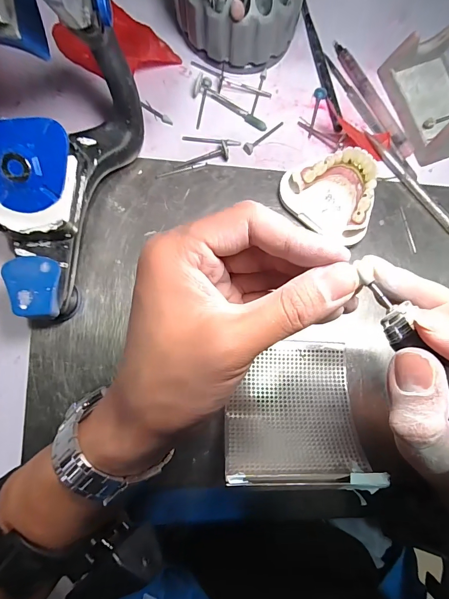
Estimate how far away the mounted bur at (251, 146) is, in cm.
29.1
